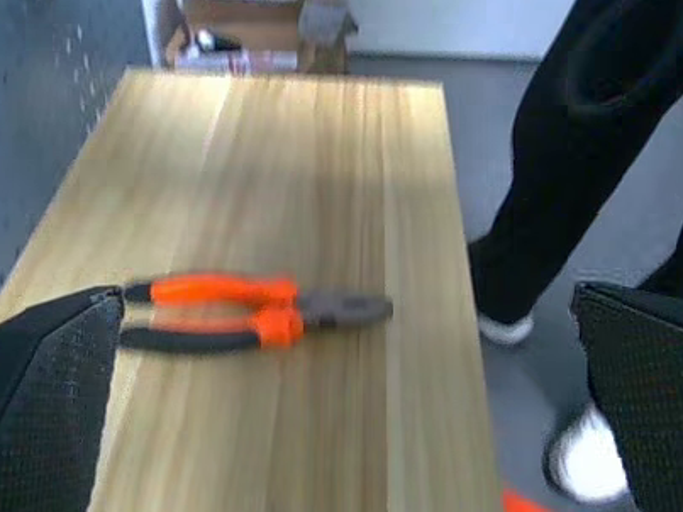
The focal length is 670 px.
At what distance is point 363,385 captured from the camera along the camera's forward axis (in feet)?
1.152

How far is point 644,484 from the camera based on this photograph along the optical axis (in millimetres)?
89

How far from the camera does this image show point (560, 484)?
0.982 m

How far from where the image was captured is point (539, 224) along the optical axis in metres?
0.966

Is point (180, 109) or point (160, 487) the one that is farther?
point (180, 109)

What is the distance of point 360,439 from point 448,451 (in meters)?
0.042

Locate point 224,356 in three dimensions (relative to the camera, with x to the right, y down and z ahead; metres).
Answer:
(-0.063, 0.054, 0.358)

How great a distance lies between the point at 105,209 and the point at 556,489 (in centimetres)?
80.9

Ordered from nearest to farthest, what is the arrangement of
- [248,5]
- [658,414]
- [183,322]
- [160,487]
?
[658,414]
[160,487]
[183,322]
[248,5]

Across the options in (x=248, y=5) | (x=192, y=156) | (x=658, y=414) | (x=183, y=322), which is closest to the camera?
(x=658, y=414)

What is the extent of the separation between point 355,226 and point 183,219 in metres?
0.112

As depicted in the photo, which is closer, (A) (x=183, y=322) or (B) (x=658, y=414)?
(B) (x=658, y=414)

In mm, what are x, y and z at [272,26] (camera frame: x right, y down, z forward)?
(-103, -337, 970)

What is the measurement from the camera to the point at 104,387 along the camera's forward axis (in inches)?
3.70

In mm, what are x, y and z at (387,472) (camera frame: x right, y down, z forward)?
(21, 101, 316)

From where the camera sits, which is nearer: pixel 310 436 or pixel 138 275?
pixel 310 436

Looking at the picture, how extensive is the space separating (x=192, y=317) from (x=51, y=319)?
0.975 ft

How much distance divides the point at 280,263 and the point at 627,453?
328 mm

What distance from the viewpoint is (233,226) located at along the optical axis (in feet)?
1.420

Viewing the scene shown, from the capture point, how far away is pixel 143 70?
0.562 m

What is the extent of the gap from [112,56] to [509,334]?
0.810 m

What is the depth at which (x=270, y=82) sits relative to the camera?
0.564 meters

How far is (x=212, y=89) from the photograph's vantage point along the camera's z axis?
55.2cm
